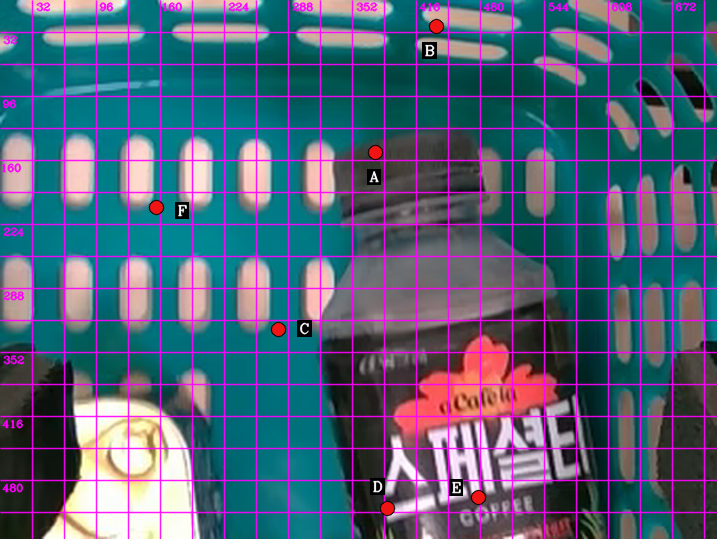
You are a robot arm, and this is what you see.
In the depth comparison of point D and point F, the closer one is point D.
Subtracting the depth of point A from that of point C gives 2 inches.
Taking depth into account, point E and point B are 5 inches apart.
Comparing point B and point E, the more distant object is point B.
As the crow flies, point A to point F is 3 inches.
